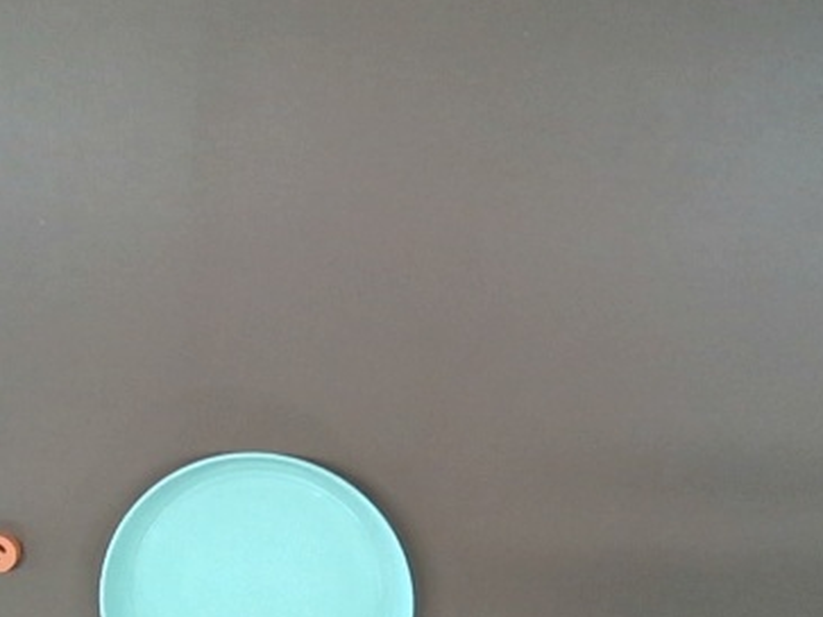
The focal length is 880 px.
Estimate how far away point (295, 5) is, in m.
0.52
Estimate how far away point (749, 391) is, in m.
0.54
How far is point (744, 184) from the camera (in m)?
0.52
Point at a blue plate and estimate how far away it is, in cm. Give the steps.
Location: (257, 593)
Opposite edges: (100, 602), (411, 602)
Size in pixels = 411 - 100 = 311 px
Actual size: about 19.7 cm
Depth = focal length * actual size / size in pixels = 880 * 19.7 / 311 = 55.7 cm
